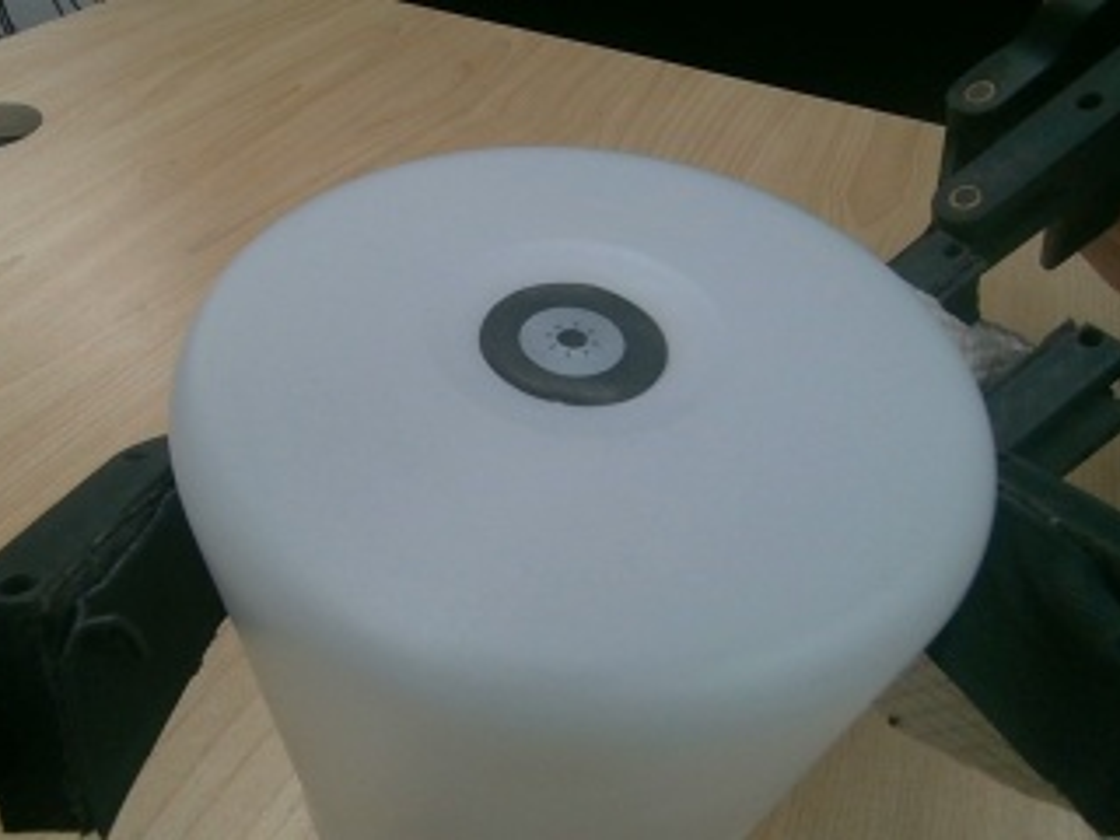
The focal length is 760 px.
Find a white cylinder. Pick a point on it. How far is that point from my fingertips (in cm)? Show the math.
Where the fingertips would meet: pixel (534, 470), depth ≈ 11.4 cm
White cylinder: pixel (586, 453), depth ≈ 6.2 cm
Forward = object depth - fingertip depth = 6.2 - 11.4 = -5.2 cm
Right of the fingertips ≈ 0.0 cm
Down from the fingertips ≈ -0.5 cm
Distance = √(forward² + right² + down²) = √((-5.2)² + 0.0² + (-0.5)²) = 5.2 cm
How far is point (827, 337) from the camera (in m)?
0.072
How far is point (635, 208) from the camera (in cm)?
8.7
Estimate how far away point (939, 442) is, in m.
0.064
